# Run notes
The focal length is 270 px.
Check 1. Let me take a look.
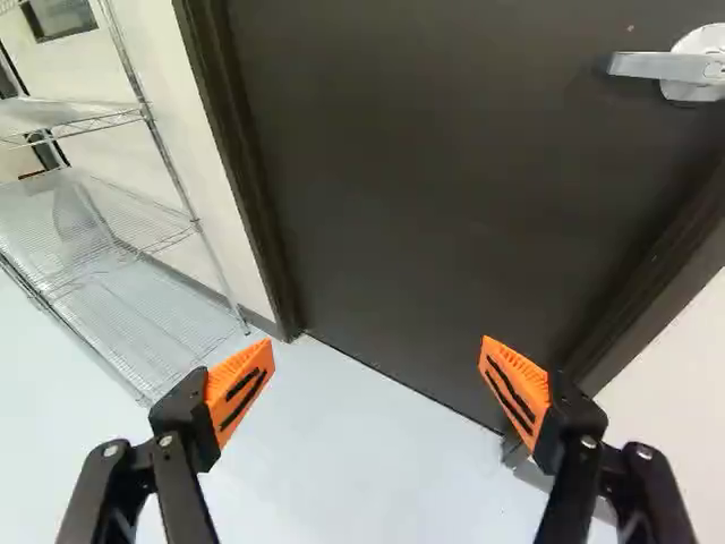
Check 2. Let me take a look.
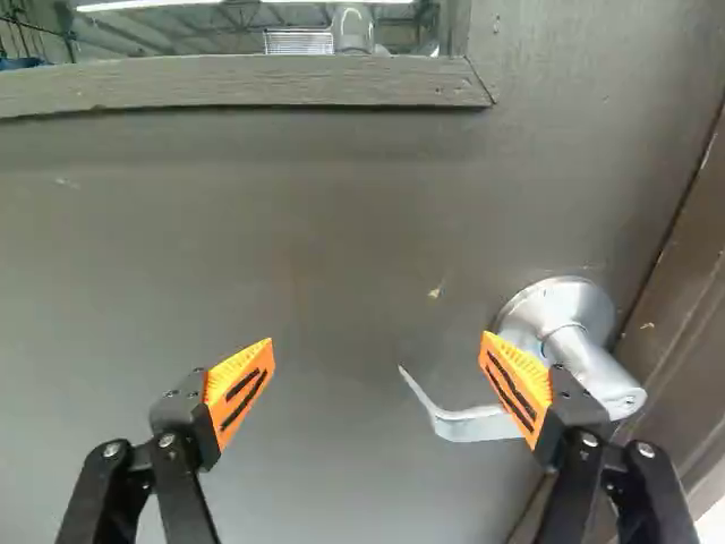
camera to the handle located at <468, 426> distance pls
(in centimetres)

14.4 cm.

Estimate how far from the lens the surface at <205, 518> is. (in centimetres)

7.9 cm.

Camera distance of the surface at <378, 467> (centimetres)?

27.6 cm.

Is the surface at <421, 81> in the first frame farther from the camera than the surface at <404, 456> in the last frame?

Yes.

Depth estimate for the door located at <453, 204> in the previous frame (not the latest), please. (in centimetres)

55.4 cm.

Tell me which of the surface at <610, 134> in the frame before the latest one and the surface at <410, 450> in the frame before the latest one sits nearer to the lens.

The surface at <610, 134> in the frame before the latest one.

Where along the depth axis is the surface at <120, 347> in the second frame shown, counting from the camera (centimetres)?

19.8 cm.

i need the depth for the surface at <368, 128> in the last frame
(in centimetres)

14.6 cm.

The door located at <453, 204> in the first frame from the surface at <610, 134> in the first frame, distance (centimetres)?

25.3 cm.

